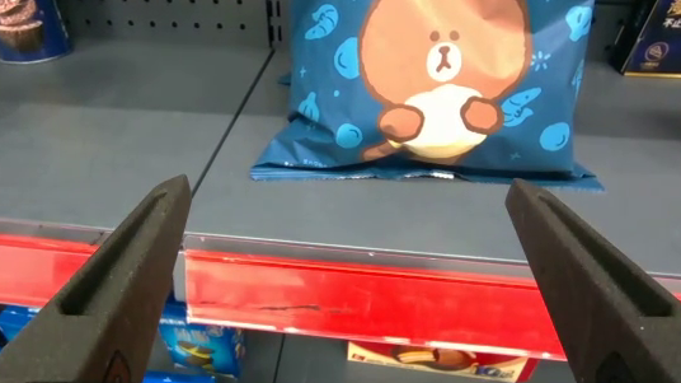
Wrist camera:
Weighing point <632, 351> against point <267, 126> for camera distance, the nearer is point <632, 351>.
